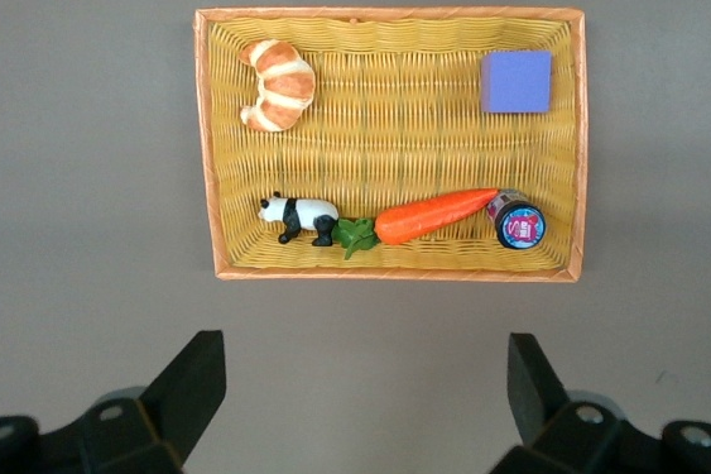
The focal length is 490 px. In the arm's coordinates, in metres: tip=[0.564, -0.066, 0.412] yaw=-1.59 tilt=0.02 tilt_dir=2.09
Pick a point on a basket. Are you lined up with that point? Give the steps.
Basket: at (397, 130)
Going straight down, the gripper lands at: (395, 195)
Gap right in the picture ≈ 0.004 m
Gap up in the picture ≈ 0.075 m
Picture right, in the arm's axes = (cos(yaw), sin(yaw)) = (cos(-1.59), sin(-1.59)) = (-0.019, -1.000)
Picture up, in the arm's axes = (-sin(yaw), cos(yaw)) = (1.000, -0.019)
Move = gap right × picture right + gap up × picture up = 0.004 × (-0.019, -1.000) + 0.075 × (1.000, -0.019) = (0.075, -0.005) m
Goal = tip + move = (0.564, -0.066) + (0.075, -0.005) = (0.639, -0.071) m
Length of the move = √(0.075² + (-0.005)²) = 0.075 m
Lined up (within 0.02 m)? 0.075 ≥ 0.02, so no
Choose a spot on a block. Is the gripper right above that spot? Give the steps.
Block: at (514, 86)
Going straight down, the gripper lands at: (395, 195)
Gap right in the picture ≈ 0.124 m
Gap up in the picture ≈ 0.117 m
Picture right, in the arm's axes = (cos(yaw), sin(yaw)) = (cos(-1.59), sin(-1.59)) = (-0.019, -1.000)
Picture up, in the arm's axes = (-sin(yaw), cos(yaw)) = (1.000, -0.019)
Move = gap right × picture right + gap up × picture up = 0.124 × (-0.019, -1.000) + 0.117 × (1.000, -0.019) = (0.115, -0.126) m
Goal = tip + move = (0.564, -0.066) + (0.115, -0.126) = (0.679, -0.192) m
Length of the move = √(0.115² + (-0.126)²) = 0.171 m
Lined up (within 0.02 m)? 0.171 ≥ 0.02, so no
